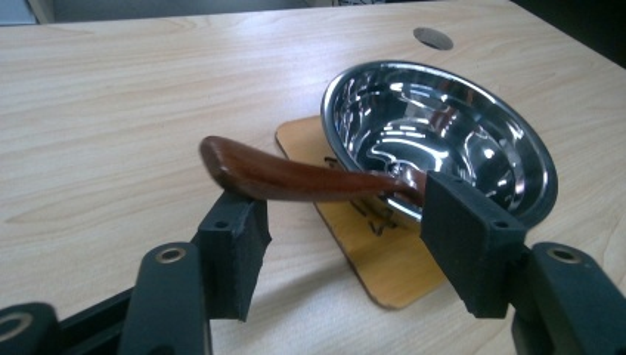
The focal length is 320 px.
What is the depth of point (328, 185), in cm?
9.4
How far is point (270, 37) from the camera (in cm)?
30.3
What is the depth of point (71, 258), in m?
0.149
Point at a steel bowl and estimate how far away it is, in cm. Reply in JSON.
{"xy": [411, 117], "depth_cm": 22.7}
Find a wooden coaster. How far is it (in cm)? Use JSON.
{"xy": [396, 269], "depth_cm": 17.3}
